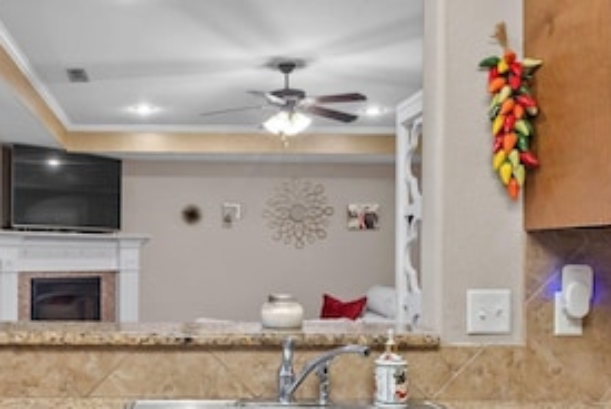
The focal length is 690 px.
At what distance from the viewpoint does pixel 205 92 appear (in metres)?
5.09

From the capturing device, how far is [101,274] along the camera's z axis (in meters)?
6.39

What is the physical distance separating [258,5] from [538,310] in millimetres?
2150

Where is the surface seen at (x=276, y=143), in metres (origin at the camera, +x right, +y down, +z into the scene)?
(-0.30, -0.55, 6.52)

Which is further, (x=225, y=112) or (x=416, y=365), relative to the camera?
(x=225, y=112)

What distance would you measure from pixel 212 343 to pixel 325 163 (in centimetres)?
541

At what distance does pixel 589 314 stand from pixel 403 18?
224cm

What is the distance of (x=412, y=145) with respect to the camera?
141 inches

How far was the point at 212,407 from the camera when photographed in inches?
67.0

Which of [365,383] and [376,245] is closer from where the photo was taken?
[365,383]

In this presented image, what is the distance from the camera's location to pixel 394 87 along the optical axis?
522cm

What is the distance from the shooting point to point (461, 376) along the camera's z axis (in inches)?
75.1

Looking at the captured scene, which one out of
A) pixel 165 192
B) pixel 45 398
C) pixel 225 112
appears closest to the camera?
pixel 45 398

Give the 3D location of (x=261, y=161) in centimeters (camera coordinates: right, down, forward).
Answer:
(-47, -42, 692)

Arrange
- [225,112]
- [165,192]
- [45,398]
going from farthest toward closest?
[165,192]
[225,112]
[45,398]

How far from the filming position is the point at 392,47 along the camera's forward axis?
4296 millimetres

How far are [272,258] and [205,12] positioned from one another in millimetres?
3861

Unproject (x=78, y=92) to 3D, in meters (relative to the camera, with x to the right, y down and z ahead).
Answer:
(-1.67, -0.83, 4.96)

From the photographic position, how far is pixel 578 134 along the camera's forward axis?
1.76m

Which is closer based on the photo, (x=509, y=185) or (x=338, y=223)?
(x=509, y=185)

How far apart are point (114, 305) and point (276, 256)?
5.62ft

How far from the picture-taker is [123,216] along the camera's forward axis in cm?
682

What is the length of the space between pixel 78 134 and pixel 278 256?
7.66ft
